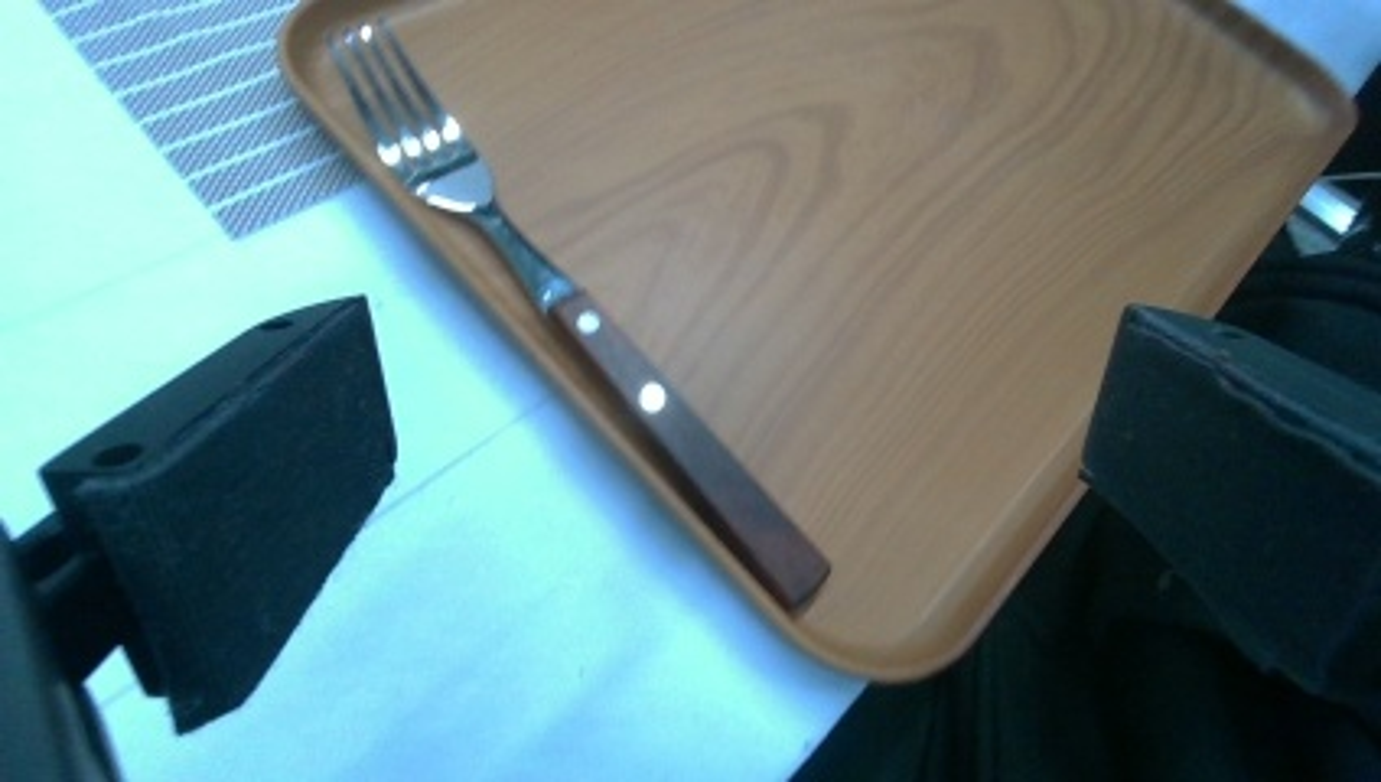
How long is the fork handle @ (x=770, y=545) in actual size?
Answer: about 10.2 centimeters
When you look at this photo, can you tell me which of the two, the wooden tray @ (x=864, y=193) or the fork handle @ (x=770, y=545), is positioned farther away from the camera that took it?
Answer: the wooden tray
Judging by the image, how wide do you think the fork handle @ (x=770, y=545) is?
Answer: about 1.6 centimeters
